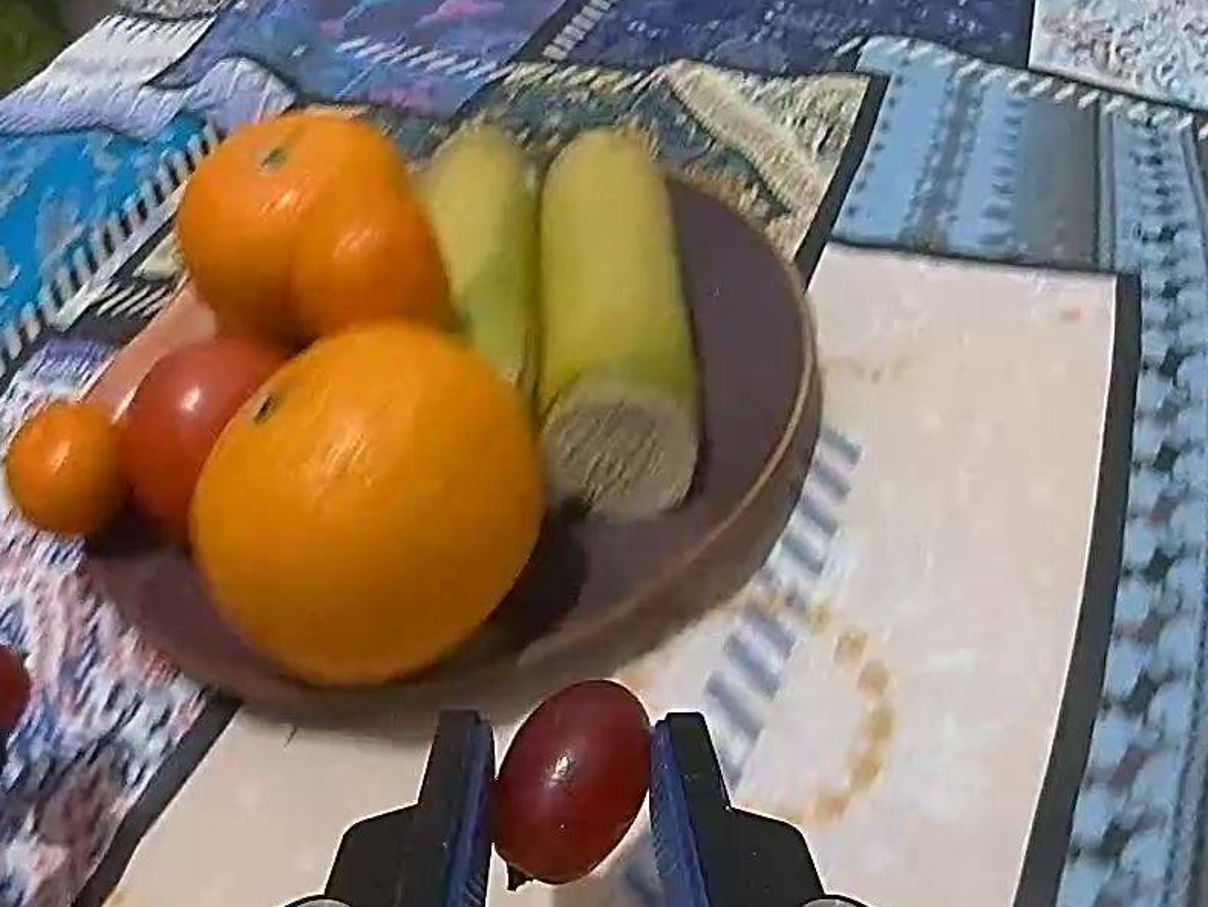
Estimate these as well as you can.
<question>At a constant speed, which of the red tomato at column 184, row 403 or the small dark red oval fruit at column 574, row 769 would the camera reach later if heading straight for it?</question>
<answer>The red tomato</answer>
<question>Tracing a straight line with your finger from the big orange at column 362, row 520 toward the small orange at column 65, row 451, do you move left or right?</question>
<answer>Left</answer>
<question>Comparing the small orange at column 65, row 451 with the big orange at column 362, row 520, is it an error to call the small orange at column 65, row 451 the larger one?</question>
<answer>Yes</answer>
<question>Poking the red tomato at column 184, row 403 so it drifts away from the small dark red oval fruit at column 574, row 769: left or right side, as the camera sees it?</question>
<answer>Right</answer>
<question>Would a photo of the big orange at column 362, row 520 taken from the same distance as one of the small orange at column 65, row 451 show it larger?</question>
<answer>Yes</answer>
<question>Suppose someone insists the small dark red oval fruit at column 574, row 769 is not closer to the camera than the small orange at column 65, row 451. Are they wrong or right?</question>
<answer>Wrong</answer>
